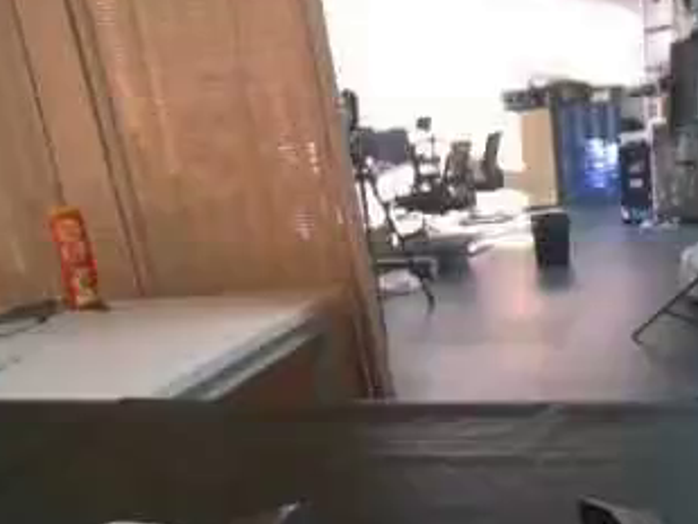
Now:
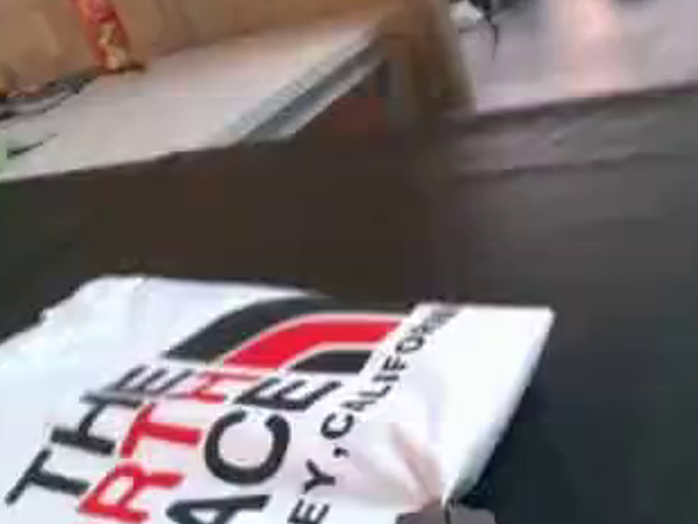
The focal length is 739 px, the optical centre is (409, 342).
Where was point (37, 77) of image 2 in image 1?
[4, 297]
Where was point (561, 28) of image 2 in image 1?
[489, 303]
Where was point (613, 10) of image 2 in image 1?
[535, 294]
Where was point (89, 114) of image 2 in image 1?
[51, 345]
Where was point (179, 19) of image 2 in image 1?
[147, 272]
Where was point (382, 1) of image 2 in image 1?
[326, 282]
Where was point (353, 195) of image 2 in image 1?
[271, 459]
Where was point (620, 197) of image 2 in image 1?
[468, 488]
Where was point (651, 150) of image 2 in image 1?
[499, 452]
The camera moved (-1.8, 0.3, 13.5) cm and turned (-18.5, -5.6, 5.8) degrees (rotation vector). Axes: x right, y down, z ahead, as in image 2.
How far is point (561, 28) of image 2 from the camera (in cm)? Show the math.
Same point in image 1: (489, 303)
Lens distortion: small
Without the rotation = (489, 303) rotated by (18.5, 5.6, -5.8) degrees = (555, 35)
Disparity in y = 35 - 28 = 7 px, too small to triangulate
Depth ~ 405.0 cm
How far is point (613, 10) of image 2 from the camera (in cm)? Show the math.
Same point in image 1: (535, 294)
Lens distortion: small
Without the rotation = (535, 294) rotated by (18.5, 5.6, -5.8) degrees = (606, 18)
Disparity in y = 18 - 10 = 8 px, too small to triangulate
Depth ~ 404.8 cm
